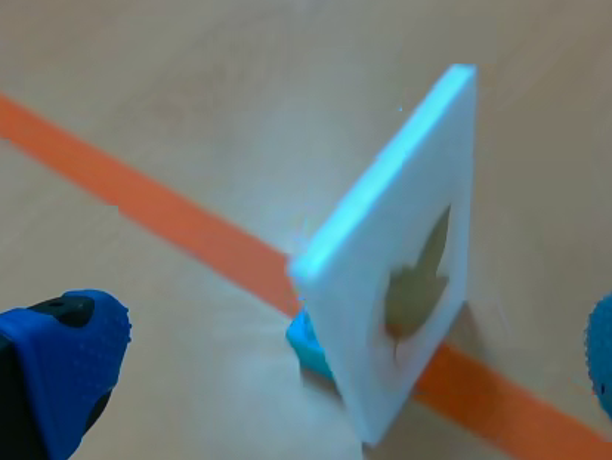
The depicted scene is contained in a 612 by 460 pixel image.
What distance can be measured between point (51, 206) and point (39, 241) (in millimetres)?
18

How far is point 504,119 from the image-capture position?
0.232m

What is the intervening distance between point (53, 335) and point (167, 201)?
5.87 inches

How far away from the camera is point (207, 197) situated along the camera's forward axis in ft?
0.764

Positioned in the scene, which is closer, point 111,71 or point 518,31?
point 518,31

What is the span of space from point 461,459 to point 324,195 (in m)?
0.108

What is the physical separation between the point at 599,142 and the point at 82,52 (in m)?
0.243

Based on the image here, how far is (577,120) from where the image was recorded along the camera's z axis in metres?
0.226

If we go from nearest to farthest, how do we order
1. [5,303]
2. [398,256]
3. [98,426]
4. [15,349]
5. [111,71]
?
[15,349] → [398,256] → [98,426] → [5,303] → [111,71]

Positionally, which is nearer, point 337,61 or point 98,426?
point 98,426

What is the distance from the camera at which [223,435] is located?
0.177m

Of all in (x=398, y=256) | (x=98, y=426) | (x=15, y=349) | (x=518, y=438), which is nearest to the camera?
(x=15, y=349)

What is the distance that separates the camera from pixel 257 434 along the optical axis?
17.5 centimetres

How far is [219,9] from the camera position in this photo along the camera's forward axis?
0.302 meters

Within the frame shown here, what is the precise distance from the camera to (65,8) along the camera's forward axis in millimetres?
326

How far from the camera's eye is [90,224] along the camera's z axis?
0.235 meters

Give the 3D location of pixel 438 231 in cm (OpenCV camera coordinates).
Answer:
(3.2, 0.1, 14.1)

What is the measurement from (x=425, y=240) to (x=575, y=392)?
0.250 feet

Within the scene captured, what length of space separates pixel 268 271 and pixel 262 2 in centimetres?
15.6

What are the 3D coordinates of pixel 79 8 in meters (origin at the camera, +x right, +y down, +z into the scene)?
(-0.122, -0.118, 0.324)

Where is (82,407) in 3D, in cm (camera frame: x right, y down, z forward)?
(-3.8, 3.0, 9.7)

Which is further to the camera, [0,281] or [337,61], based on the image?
[337,61]

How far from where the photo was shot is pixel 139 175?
0.246m
